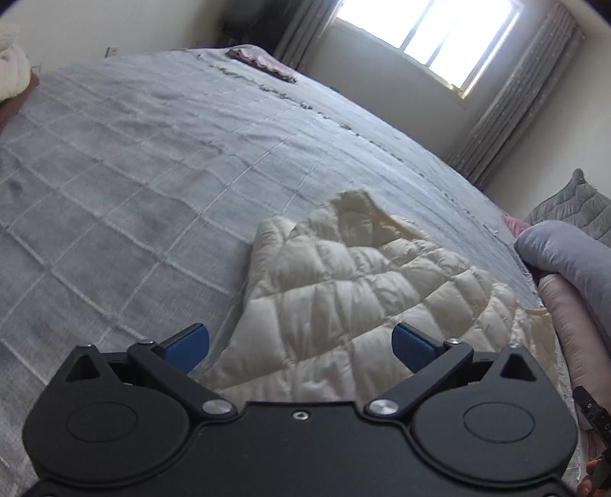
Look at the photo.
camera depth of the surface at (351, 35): 70.2 in.
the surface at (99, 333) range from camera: 5.9 in.
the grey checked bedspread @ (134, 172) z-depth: 10.3 in.
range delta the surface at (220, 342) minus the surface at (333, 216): -3.3 in.
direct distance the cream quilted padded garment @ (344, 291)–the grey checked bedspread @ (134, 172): 9.8 in.
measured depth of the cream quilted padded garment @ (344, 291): 7.7 in.
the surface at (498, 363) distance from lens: 2.8 in.
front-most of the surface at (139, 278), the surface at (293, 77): The surface at (139, 278).
